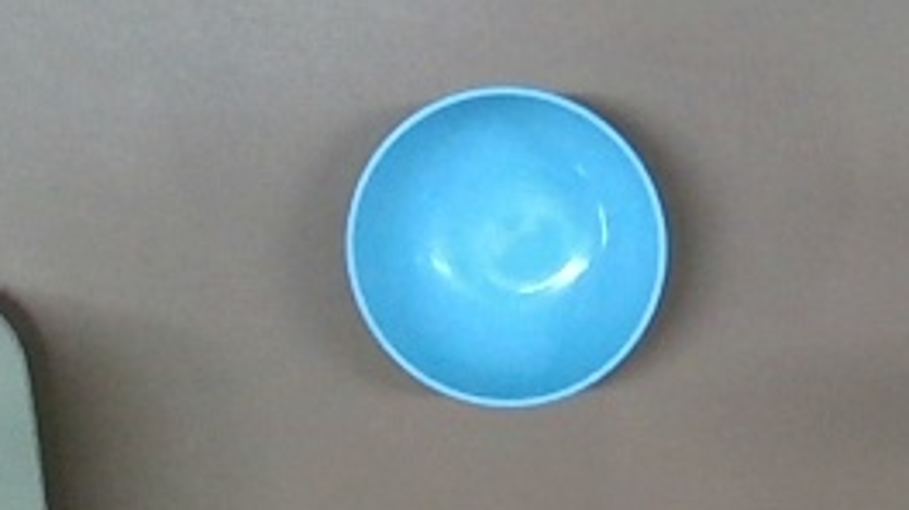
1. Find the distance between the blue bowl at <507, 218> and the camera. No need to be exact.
0.60 metres.
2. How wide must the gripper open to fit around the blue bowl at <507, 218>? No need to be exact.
0.14 metres.
